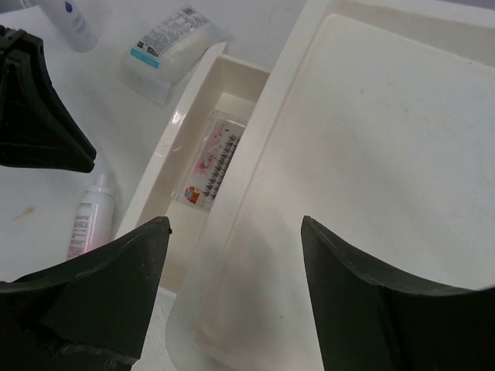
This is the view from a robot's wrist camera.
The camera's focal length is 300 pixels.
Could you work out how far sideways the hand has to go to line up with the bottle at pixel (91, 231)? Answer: 0.190 metres to the left
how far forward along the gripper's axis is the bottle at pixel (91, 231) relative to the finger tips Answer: Around 0.115 metres
